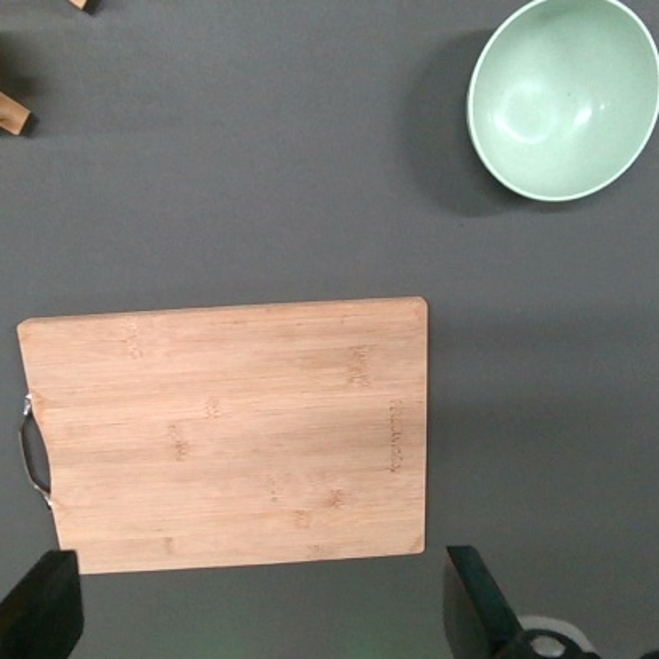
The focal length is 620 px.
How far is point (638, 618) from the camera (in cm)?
61.4
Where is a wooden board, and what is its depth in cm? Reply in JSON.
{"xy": [226, 435], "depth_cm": 53.0}
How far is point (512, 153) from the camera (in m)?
0.467
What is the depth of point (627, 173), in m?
0.491
